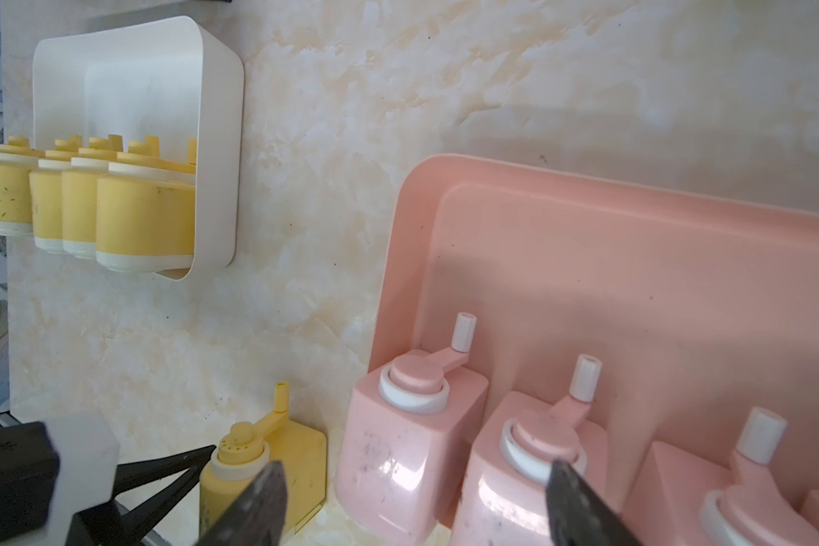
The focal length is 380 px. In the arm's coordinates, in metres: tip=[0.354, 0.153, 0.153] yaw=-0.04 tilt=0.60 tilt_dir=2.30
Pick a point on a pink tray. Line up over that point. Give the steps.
Pink tray: pixel (732, 305)
Where the gripper would land: (521, 358)
Error right in the image: about 0.097 m
Error up in the image: about 0.034 m
Image right, in the arm's axes = (cos(yaw), sin(yaw)) = (cos(-0.04), sin(-0.04)) = (0.999, -0.040)
Image up, in the arm's axes = (-sin(yaw), cos(yaw)) = (0.040, 0.999)
Move = error right * image right + error up * image up = 0.097 * (0.999, -0.040) + 0.034 * (0.040, 0.999) = (0.098, 0.030) m
Goal = tip + move = (0.354, 0.153) + (0.098, 0.030) = (0.452, 0.183) m
Distance to move = sqrt(0.098^2 + 0.030^2) = 0.102 m
Lined up to begin with (within 0.02 m)? 0.102 >= 0.02, so no
